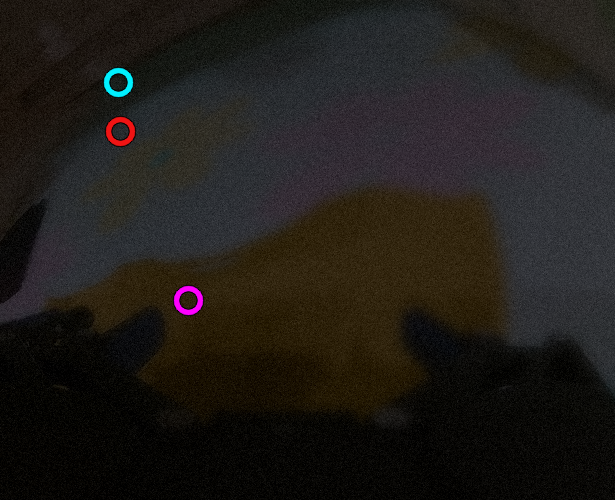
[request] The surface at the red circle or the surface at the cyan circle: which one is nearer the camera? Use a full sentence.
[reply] Of the surface at the red circle and the surface at the cyan circle, the one in front from the camera's view is the surface at the red circle.
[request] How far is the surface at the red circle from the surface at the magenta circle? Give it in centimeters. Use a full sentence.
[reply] The distance from the surface at the red circle to the surface at the magenta circle is 55.0 centimetres.
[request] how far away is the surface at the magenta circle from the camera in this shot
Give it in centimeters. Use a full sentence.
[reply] The surface at the magenta circle appears at a camera distance of 29.4 centimetres.
